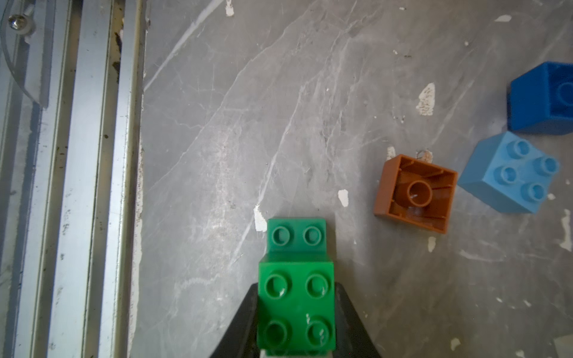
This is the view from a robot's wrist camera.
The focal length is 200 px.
in the picture how much farther away the orange-brown brick located at [415, 193] is than the green square lego brick located at [296, 307]
Answer in cm. ~3.1 centimetres
Distance from camera to the point at [231, 288]: does it exceed 30 centimetres? Yes or no? No
depth of the point at [413, 197]
Answer in cm. ~11.3 centimetres
Along the viewing direction, how far away is the metal rail located at [86, 155] (cm)? ~12.9 centimetres
Is the light blue brick located at [511, 173] nearer than 20 centimetres to the camera or not? Yes or no? Yes
which one closer to camera, the point at [500, 18] or the longer green brick located at [296, 235]? The longer green brick located at [296, 235]
What's the camera depth reading for the point at [243, 227] (cm)? ~12.6 centimetres
depth of the point at [362, 202]
Answer in cm. ~12.8 centimetres
